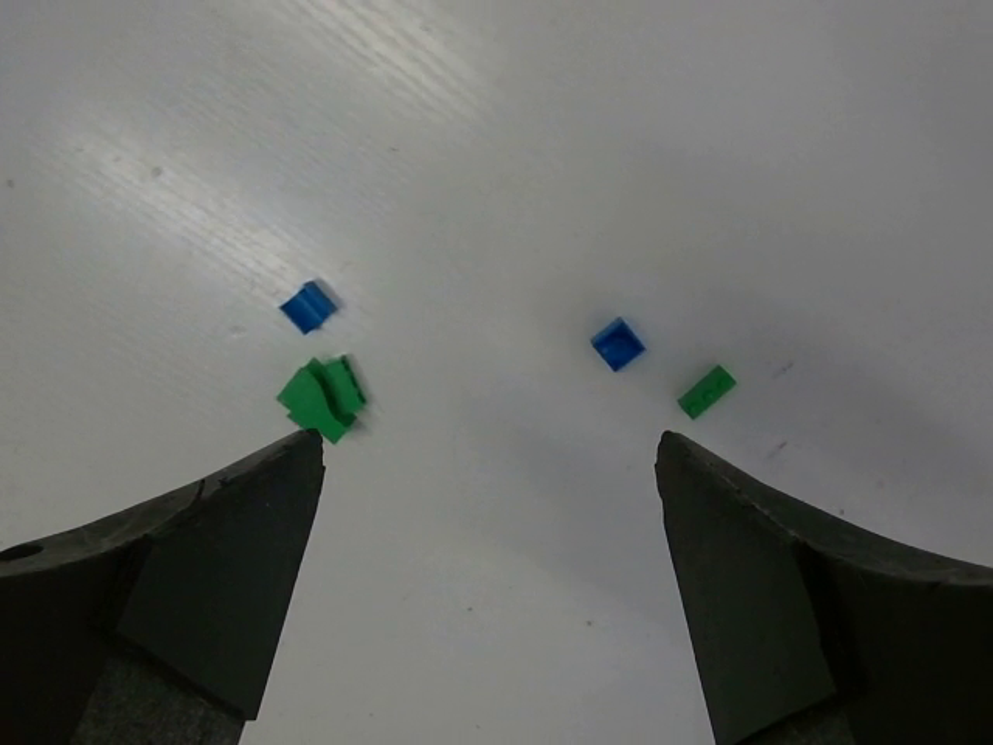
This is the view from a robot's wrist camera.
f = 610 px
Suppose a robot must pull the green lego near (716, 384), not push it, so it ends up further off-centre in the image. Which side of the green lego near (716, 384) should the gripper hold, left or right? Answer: right
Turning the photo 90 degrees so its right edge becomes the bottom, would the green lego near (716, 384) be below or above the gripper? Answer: below
